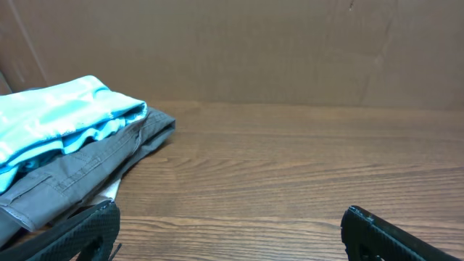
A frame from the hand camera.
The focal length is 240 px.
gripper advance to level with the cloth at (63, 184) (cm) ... 13.1
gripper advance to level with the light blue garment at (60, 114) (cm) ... 22.3
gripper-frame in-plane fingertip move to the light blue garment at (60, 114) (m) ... left: 0.234 / down: 0.047
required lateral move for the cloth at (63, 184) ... left
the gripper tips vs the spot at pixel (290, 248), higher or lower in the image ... higher
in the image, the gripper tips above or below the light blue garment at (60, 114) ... below
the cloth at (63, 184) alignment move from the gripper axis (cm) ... left: 18.4 / down: 9.1
